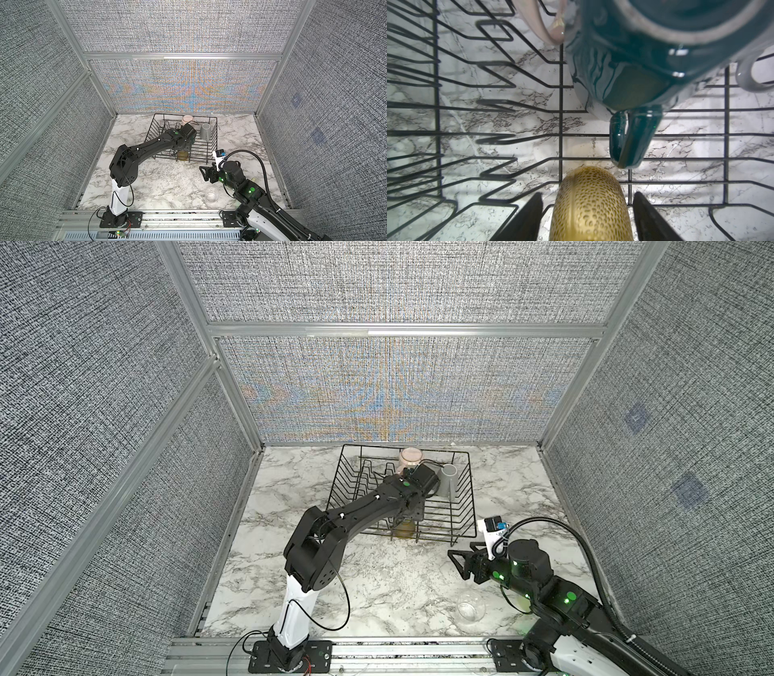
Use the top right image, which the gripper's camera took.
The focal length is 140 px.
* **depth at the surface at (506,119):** 0.18 metres
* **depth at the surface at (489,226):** 0.18 metres
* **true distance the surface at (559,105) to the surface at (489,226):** 0.18 metres
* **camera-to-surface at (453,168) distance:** 0.18 metres
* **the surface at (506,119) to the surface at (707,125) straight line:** 0.26 metres
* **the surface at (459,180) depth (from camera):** 0.18 metres
